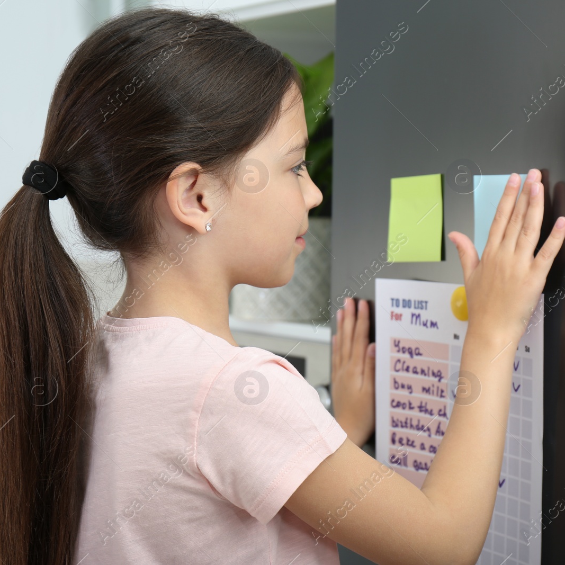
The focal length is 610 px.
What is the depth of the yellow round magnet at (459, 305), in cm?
68.0
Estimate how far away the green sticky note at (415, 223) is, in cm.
72.3
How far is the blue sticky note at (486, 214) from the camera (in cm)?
64.5
